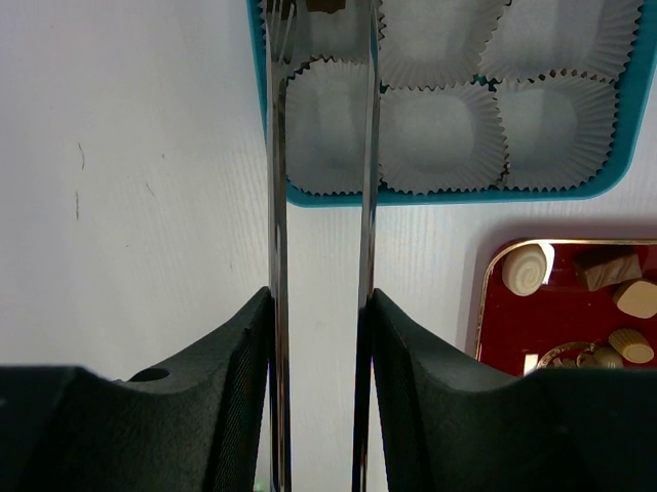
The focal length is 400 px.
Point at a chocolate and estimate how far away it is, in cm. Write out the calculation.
Pixel: (608, 265)
Edge pixels: (601, 247), (612, 284)
Span in the image = √((612 - 601)² + (284 - 247)²) = 39 px
Real span ≈ 2.5 cm
Distance from the camera = focal length · real span / span in the image = 400 · 2.5 / 39 = 25.6 cm
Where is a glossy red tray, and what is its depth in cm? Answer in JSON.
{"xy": [518, 327], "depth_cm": 30.1}
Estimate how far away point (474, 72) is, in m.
0.21
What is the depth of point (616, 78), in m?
0.20
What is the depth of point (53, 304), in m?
0.35
